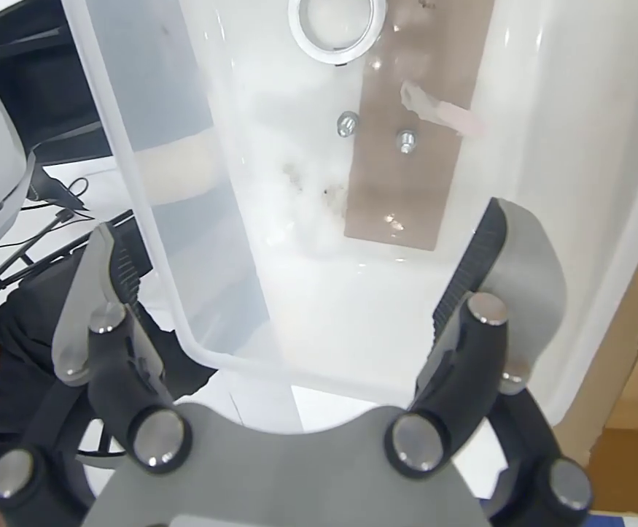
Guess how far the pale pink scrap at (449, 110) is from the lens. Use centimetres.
The depth is 18.8 centimetres.
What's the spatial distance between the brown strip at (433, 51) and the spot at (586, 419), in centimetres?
They're about 24.7 centimetres apart.
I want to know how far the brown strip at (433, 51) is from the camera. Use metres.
Roughly 0.170 metres.
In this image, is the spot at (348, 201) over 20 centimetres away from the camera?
yes
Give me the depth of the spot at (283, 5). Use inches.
6.5 inches.
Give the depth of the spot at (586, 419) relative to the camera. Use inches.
Around 9.8 inches.
